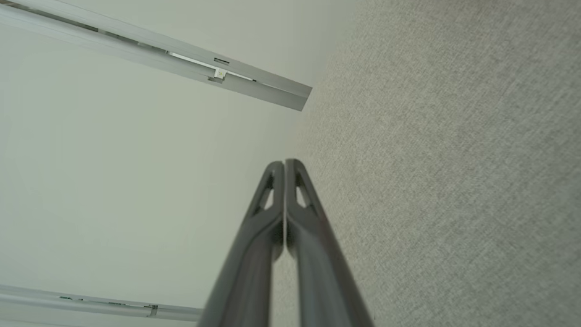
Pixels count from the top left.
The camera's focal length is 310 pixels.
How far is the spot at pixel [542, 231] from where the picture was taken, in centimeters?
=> Close to 13.2 centimeters.
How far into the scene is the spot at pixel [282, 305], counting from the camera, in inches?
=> About 13.1 inches from the camera.
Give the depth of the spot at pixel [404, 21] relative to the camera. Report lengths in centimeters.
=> Around 24.8 centimeters.
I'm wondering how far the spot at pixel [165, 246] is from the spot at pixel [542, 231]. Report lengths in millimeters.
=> The distance is about 1091 millimeters.
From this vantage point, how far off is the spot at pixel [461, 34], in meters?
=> The camera is 0.190 meters from the spot at pixel [461, 34].
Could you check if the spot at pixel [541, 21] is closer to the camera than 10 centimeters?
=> nope
